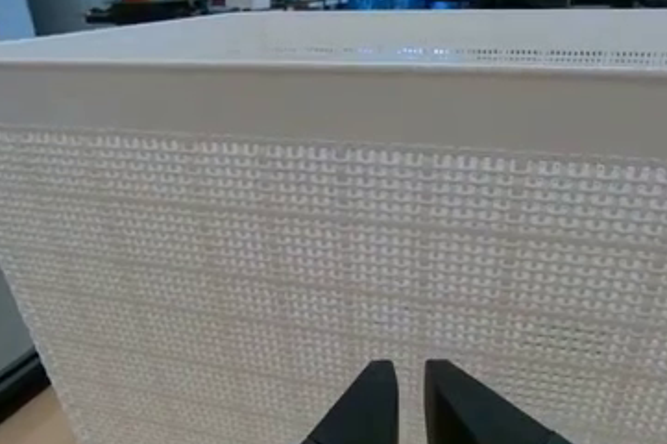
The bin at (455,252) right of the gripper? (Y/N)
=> Y
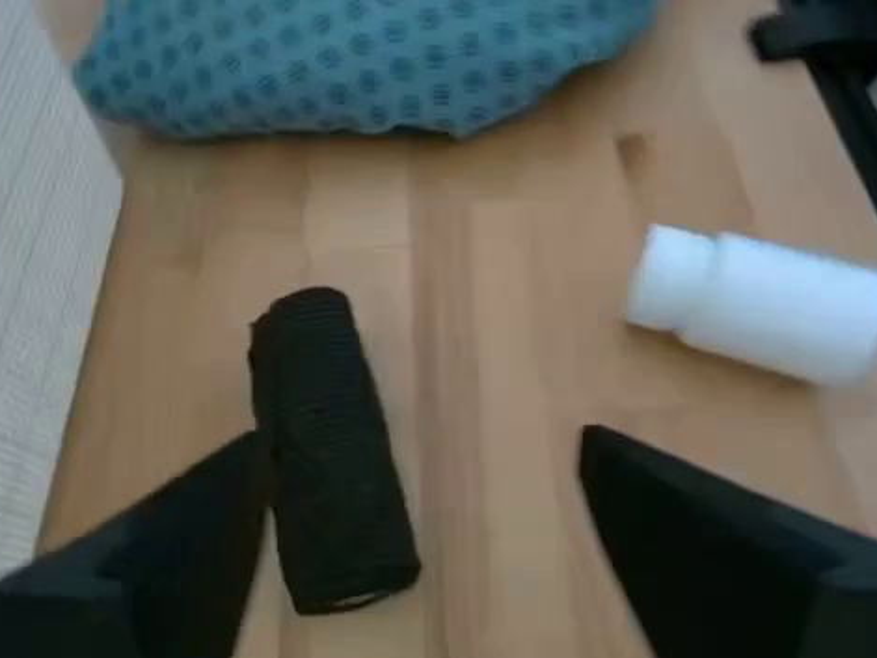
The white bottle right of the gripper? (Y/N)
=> Y
